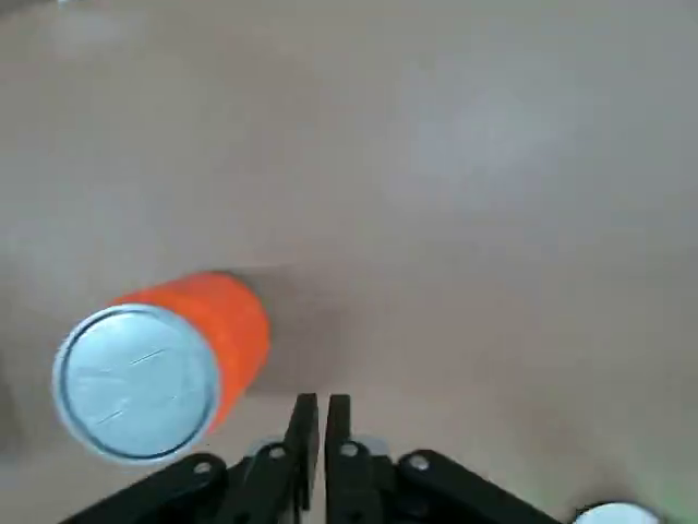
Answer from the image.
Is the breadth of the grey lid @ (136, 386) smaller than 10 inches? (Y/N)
Y

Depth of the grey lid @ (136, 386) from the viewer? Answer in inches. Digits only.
16.0

